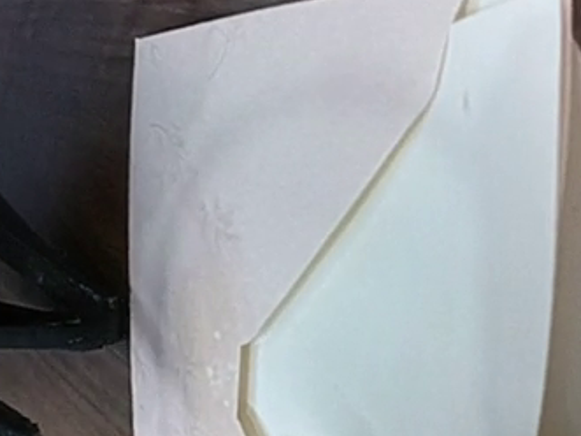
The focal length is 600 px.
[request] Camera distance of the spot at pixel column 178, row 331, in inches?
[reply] Somewhere near 6.4 in.
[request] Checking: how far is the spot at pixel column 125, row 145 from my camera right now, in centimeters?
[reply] Depth: 17.1 cm.
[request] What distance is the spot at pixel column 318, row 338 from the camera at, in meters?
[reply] Close to 0.130 m.
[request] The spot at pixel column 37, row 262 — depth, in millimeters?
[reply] Looks like 171 mm.
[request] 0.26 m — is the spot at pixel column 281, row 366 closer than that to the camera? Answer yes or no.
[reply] Yes.
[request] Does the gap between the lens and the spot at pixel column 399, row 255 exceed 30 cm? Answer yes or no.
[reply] No.
